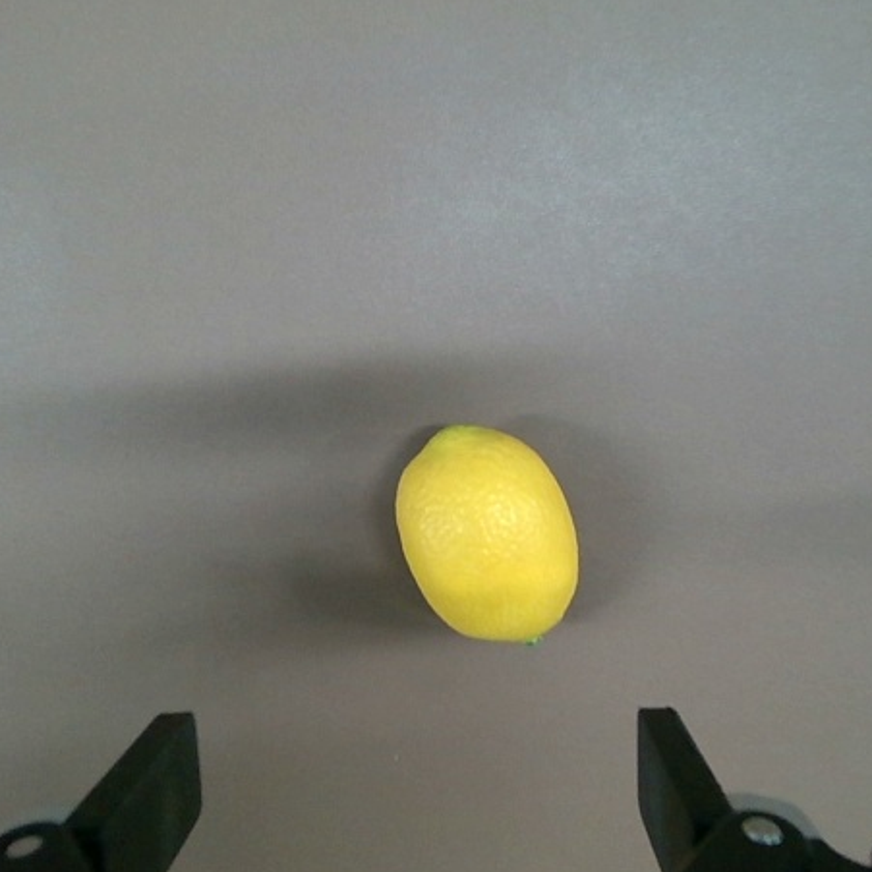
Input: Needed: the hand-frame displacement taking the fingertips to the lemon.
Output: 1.7 centimetres right, 2.3 centimetres up, 10.4 centimetres forward
